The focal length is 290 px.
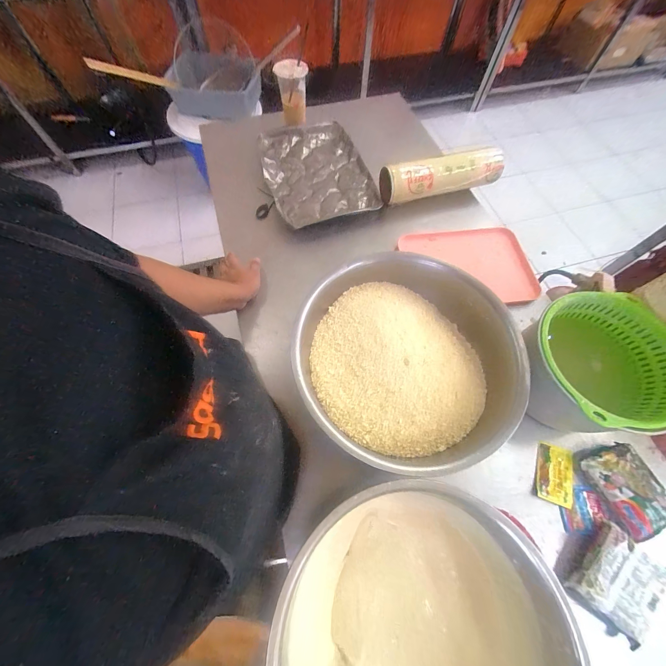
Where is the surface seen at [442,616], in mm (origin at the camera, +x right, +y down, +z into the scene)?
(159, 413, 419)

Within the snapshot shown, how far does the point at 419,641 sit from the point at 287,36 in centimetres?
228.3

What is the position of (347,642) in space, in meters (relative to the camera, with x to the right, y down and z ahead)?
(0.020, 0.429, 0.399)

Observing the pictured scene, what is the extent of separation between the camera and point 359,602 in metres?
0.425

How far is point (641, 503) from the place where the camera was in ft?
1.548

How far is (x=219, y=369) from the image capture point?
0.998ft

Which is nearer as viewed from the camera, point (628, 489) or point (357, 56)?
point (628, 489)

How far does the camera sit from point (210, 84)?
5.332 feet

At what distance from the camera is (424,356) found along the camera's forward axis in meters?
0.509

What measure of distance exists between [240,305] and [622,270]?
1.592 metres

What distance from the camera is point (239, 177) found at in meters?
0.837

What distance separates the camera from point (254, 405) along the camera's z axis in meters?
0.309

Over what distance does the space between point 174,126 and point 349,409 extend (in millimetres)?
1967

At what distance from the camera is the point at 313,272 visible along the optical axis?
71.9 centimetres

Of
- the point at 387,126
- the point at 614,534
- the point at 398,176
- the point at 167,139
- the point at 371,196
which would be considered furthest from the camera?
the point at 167,139

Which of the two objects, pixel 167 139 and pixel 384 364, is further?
pixel 167 139

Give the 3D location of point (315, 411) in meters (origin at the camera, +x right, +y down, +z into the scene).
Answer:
(-0.027, 0.120, 0.439)

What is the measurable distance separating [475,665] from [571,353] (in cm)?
55.3

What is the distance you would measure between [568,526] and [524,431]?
159mm

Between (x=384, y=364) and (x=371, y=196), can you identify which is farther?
(x=371, y=196)

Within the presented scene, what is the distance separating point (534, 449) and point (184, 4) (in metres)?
2.604

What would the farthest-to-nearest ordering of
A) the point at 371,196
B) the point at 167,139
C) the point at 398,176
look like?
the point at 167,139 > the point at 371,196 > the point at 398,176

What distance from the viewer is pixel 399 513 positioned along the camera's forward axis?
471mm
